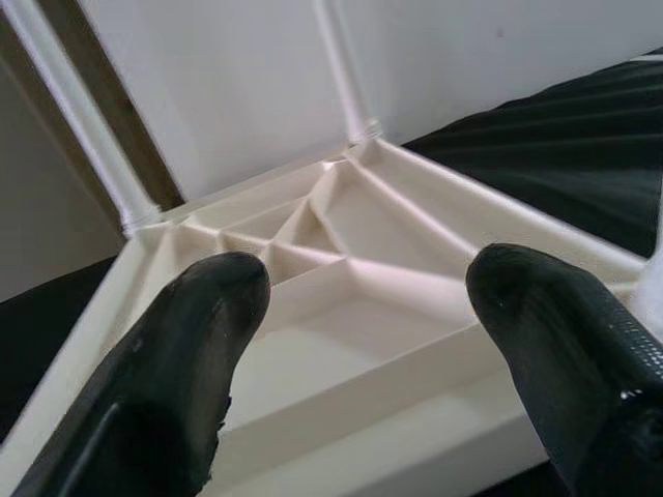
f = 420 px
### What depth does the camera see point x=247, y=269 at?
I'd estimate 9.0 cm.

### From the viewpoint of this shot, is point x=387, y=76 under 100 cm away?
yes

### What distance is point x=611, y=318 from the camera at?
6.3 cm or so.

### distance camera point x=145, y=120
Looks like 58.1 cm.

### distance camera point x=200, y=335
Roughly 6.7 cm from the viewpoint.

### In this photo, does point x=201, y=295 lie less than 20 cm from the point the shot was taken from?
yes

